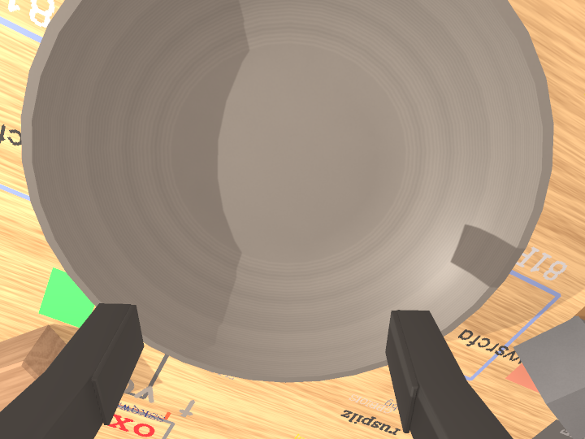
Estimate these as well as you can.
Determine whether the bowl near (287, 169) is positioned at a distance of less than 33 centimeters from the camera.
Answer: yes
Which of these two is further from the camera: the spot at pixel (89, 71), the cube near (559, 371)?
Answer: the cube near (559, 371)
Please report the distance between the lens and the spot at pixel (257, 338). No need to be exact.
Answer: about 18 centimeters
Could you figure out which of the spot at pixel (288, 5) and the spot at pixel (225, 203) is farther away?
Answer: the spot at pixel (225, 203)
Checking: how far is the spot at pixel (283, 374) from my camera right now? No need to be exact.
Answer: about 18 centimeters
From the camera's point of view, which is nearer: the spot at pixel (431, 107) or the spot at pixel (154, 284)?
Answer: the spot at pixel (431, 107)
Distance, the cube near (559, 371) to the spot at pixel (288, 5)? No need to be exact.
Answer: about 19 centimeters
